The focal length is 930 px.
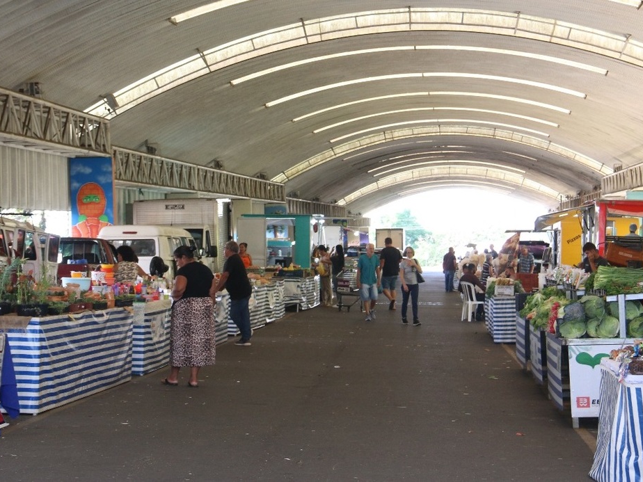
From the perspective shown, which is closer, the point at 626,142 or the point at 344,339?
the point at 344,339

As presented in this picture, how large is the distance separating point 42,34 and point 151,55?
15.0ft

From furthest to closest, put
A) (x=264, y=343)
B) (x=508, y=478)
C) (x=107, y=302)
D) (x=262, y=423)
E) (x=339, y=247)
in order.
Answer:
(x=339, y=247), (x=264, y=343), (x=107, y=302), (x=262, y=423), (x=508, y=478)

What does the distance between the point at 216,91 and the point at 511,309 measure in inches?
502

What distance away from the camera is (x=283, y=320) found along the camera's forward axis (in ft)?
68.6

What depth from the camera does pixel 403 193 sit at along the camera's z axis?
7869 cm

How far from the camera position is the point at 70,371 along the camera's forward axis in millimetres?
9364

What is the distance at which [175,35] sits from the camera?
2018cm

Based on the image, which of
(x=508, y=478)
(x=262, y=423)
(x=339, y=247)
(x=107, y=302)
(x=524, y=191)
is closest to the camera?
(x=508, y=478)

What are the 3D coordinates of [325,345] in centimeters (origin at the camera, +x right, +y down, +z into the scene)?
(6, 172, 1538)

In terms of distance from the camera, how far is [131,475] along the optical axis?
6.54m

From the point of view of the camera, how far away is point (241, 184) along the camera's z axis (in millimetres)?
38120

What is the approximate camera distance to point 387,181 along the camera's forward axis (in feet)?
219

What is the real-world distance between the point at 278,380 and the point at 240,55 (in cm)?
1375

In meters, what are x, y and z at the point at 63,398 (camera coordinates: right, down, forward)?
(-2.57, 1.57, 9.21)

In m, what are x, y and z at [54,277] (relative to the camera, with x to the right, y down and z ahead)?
(-4.22, 0.57, 14.64)

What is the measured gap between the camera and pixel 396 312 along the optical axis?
23395 mm

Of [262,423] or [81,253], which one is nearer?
[262,423]

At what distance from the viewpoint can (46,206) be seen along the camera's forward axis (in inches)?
860

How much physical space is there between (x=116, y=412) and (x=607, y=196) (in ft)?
110

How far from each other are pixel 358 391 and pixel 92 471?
435 centimetres

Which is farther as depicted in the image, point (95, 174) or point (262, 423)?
point (95, 174)

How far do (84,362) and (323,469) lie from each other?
151 inches
